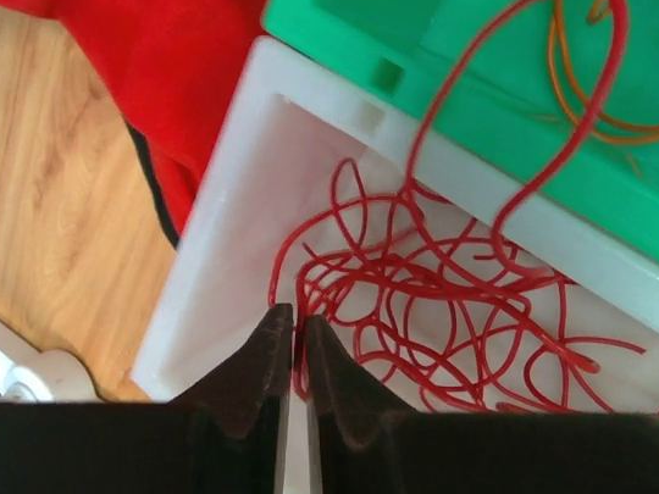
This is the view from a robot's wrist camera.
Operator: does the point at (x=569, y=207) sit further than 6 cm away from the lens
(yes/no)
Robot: yes
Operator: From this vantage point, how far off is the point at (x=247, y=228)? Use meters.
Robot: The point at (x=247, y=228) sits about 0.157 m away.
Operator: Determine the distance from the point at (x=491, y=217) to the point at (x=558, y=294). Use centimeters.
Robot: Estimated: 8.3 cm.
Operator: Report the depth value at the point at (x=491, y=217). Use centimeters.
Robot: Maybe 11.2 cm.
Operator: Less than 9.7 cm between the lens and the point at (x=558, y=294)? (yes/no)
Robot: no
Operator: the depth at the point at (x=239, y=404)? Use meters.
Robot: Somewhere near 0.080 m.
